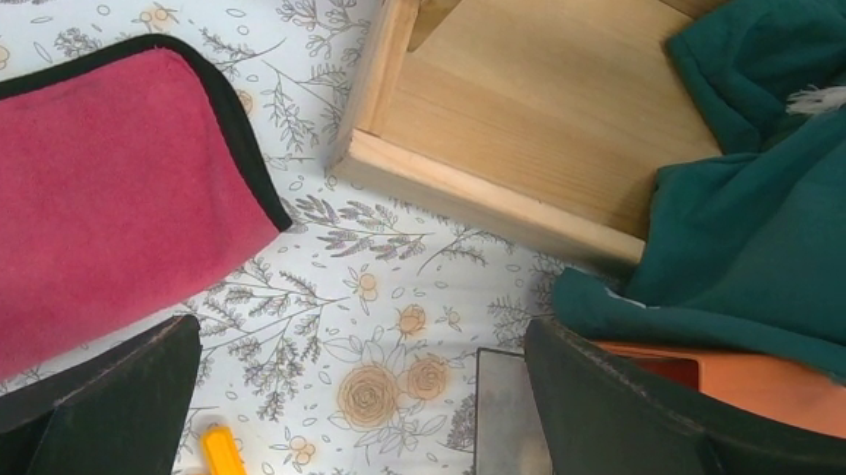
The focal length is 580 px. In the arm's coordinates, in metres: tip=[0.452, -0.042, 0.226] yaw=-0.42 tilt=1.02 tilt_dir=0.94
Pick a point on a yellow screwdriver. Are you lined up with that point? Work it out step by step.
Yellow screwdriver: pixel (227, 469)
Where the gripper would land if lowered straight down: (256, 328)
Error right in the picture ~ -0.015 m
Error up in the picture ~ -0.078 m
Picture right, in the arm's axes = (cos(yaw), sin(yaw)) = (cos(-0.42), sin(-0.42)) = (0.913, -0.408)
Picture up, in the arm's axes = (-sin(yaw), cos(yaw)) = (0.408, 0.913)
Move = error right * picture right + error up * picture up = -0.015 * (0.913, -0.408) + (-0.078) * (0.408, 0.913) = (-0.046, -0.065) m
Goal = tip + move = (0.452, -0.042) + (-0.046, -0.065) = (0.406, -0.107) m
Distance to move = sqrt((-0.046)**2 + (-0.065)**2) = 0.080 m
Lined up (within 0.02 m)? 0.080 >= 0.02, so no
